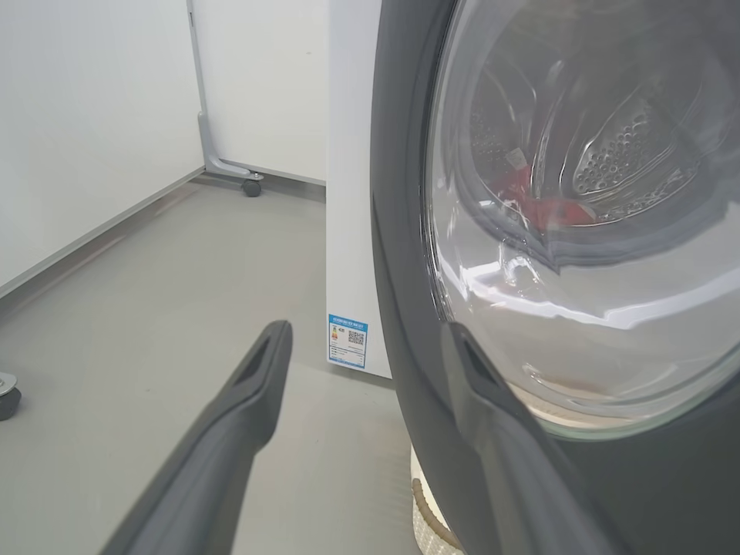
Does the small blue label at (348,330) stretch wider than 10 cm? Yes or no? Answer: No
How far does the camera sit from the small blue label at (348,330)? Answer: 57.4 cm
